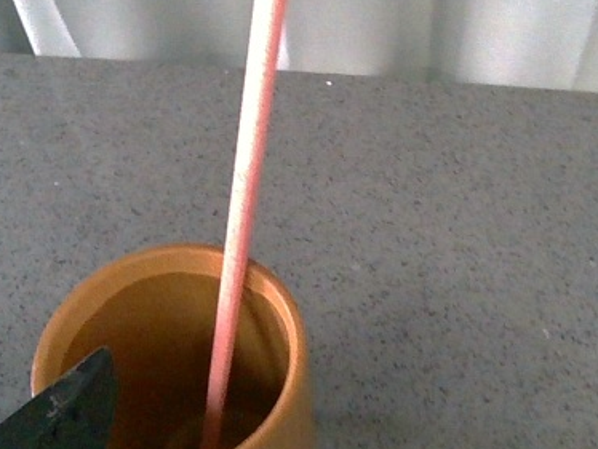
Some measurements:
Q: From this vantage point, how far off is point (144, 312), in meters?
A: Around 0.222 m.
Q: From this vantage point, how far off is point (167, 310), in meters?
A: Around 0.226 m.
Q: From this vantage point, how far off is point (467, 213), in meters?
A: Around 0.387 m.
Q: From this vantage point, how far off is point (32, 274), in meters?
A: Around 0.378 m.
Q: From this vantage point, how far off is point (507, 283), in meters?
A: Around 0.352 m.
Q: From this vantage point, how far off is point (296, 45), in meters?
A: Around 0.473 m.
